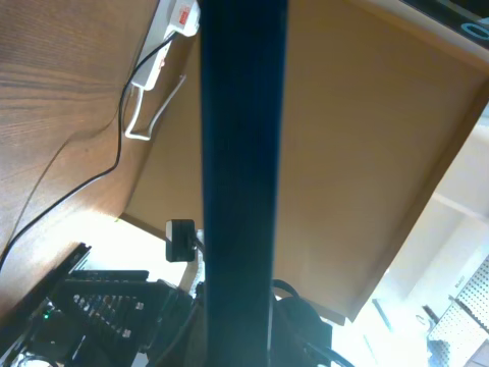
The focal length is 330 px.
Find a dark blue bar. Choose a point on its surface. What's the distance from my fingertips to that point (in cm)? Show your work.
Where the fingertips would meet: at (241, 301), depth ~ 9.5 cm
Dark blue bar: at (246, 23), depth ~ 5.0 cm
Forward = object depth - fingertip depth = 5.0 - 9.5 = -4.5 cm
Right of the fingertips ~ 0.1 cm
Down from the fingertips ~ -5.8 cm
Total distance = sqrt(forward**2 + right**2 + down**2) = sqrt((-4.5)**2 + 0.1**2 + (-5.8)**2) = 7.3 cm
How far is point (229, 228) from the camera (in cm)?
6.0
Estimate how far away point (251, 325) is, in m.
0.065
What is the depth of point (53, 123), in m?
0.334
